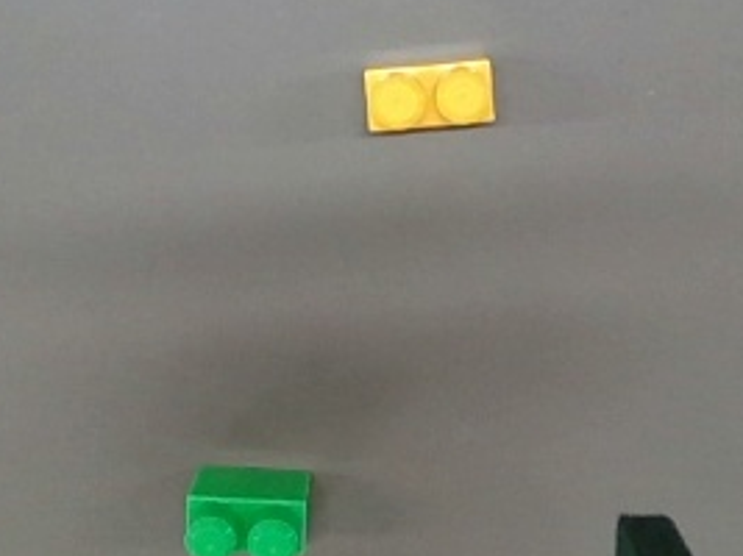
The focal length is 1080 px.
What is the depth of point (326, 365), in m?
0.588
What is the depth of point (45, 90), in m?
0.567
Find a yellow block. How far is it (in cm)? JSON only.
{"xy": [446, 95], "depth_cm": 52.9}
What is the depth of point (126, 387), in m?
0.589
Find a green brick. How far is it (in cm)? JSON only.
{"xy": [240, 507], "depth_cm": 55.9}
